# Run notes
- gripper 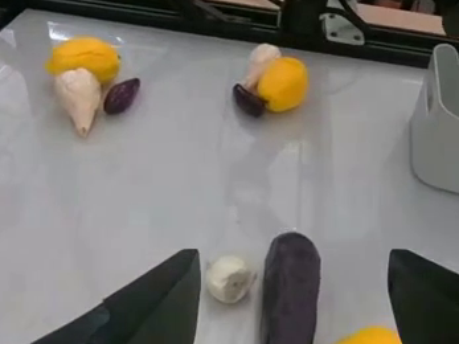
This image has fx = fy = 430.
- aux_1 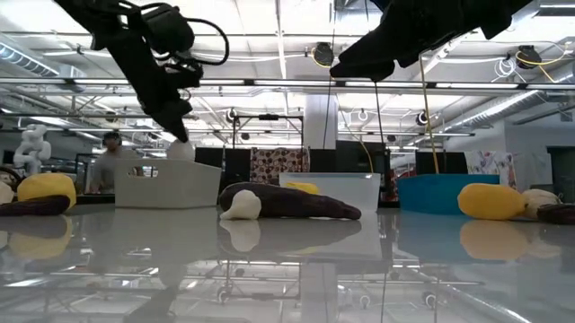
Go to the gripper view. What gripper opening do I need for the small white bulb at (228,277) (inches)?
The real width of the small white bulb at (228,277) is roughly 1.3 in.
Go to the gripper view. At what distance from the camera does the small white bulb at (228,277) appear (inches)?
The camera depth at the small white bulb at (228,277) is 11.1 in.
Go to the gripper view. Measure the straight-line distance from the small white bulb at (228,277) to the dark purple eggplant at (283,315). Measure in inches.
The vector from the small white bulb at (228,277) to the dark purple eggplant at (283,315) has a length of 1.8 in.
